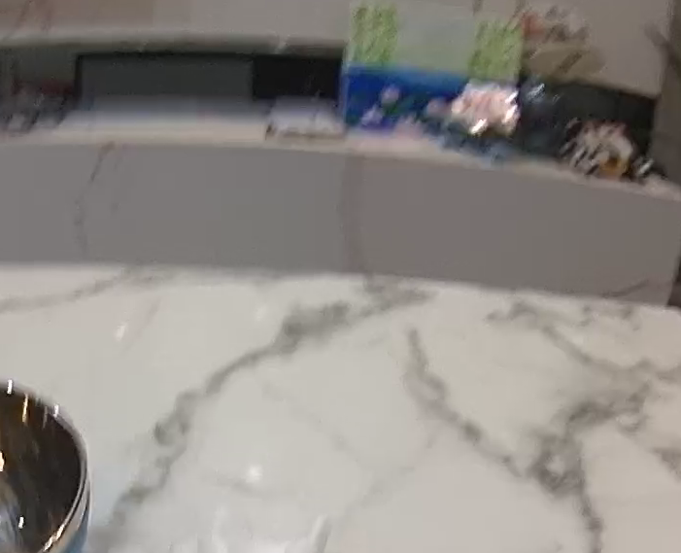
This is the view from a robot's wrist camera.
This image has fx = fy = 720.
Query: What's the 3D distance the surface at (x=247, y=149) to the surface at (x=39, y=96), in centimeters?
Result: roughly 57.2 cm
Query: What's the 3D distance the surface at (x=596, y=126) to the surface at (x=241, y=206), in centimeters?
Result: roughly 82.2 cm
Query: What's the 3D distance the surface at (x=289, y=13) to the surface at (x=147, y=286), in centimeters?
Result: roughly 119.7 cm
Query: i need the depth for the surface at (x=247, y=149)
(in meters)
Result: roughly 1.401 m
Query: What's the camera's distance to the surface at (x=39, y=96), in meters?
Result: roughly 1.577 m
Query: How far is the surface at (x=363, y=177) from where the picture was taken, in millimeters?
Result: roughly 1435 mm
